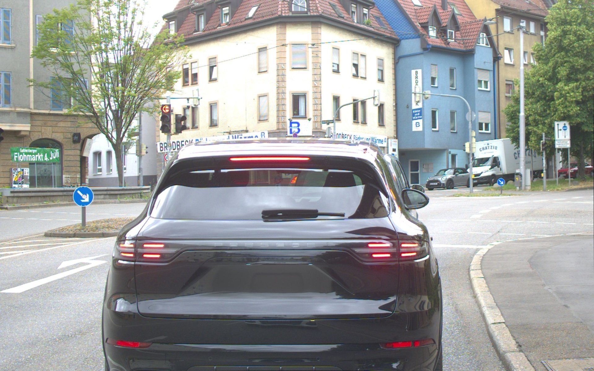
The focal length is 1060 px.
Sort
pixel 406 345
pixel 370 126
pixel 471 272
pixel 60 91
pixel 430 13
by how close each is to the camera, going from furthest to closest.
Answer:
pixel 430 13 → pixel 370 126 → pixel 60 91 → pixel 471 272 → pixel 406 345

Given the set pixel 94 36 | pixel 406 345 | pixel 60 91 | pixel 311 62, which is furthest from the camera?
pixel 311 62

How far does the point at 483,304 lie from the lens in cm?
1112

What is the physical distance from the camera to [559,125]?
6393 cm

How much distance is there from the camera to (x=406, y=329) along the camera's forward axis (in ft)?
18.2

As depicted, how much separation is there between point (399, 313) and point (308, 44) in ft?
211

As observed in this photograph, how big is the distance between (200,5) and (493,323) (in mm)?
71946

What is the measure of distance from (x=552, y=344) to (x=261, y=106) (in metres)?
63.6

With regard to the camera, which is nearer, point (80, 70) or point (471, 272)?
point (471, 272)

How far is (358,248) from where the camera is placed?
562 centimetres

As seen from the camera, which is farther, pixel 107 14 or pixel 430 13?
pixel 430 13

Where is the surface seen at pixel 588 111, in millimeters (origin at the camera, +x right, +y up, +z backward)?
(17541, 4157, -63358)

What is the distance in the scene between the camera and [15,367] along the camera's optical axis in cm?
784

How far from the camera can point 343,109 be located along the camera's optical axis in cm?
7115

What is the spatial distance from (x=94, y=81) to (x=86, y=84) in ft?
1.63

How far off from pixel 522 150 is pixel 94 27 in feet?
118

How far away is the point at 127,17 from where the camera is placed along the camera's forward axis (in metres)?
50.5

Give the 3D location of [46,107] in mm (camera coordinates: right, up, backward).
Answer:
(-13159, 3918, -56123)

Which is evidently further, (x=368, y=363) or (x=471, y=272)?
(x=471, y=272)

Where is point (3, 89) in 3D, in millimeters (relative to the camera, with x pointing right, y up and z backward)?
(-14798, 4671, -53785)

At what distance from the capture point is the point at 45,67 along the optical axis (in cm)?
5614

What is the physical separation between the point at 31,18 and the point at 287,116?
19.8 meters

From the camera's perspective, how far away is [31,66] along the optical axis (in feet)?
180
